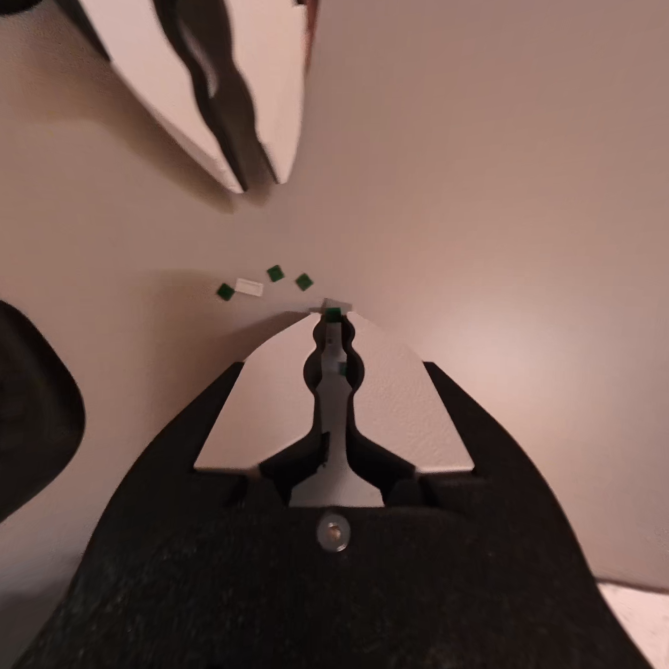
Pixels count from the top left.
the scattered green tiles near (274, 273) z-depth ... 168 mm
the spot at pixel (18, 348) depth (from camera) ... 161 mm
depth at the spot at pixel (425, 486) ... 62 mm
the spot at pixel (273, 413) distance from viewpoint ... 77 mm
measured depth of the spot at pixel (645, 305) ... 159 mm
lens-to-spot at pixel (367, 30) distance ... 164 mm
